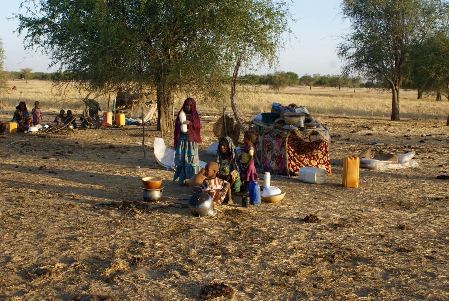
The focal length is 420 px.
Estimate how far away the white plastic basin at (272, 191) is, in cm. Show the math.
Edge pixels: (260, 194), (281, 191)
Physical span ≈ 32.4 cm
Apparent span = sqrt((281 - 260)^2 + (194 - 191)^2) = 21 px
Depth = focal length * physical span / apparent span = 420 * 32.4 / 21 = 648.0 cm
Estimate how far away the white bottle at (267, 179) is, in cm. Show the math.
Edge pixels: (267, 171), (266, 187)
Physical span ≈ 24.0 cm
Apparent span = sqrt((267 - 266)^2 + (187 - 171)^2) = 16 px
Depth = focal length * physical span / apparent span = 420 * 24.0 / 16 = 630.0 cm
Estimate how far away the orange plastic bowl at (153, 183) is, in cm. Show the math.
Edge pixels: (141, 181), (162, 181)
Physical span ≈ 30.9 cm
Apparent span = 162 - 141 = 21 px
Depth = focal length * physical span / apparent span = 420 * 30.9 / 21 = 618.0 cm
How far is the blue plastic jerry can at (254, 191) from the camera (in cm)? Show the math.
Edge pixels: (254, 181), (254, 205)
Physical span ≈ 36.8 cm
Apparent span = 205 - 181 = 24 px
Depth = focal length * physical span / apparent span = 420 * 36.8 / 24 = 644.0 cm
